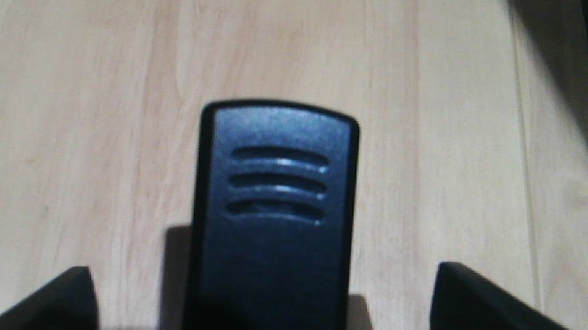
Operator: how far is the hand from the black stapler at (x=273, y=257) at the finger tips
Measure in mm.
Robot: 38 mm
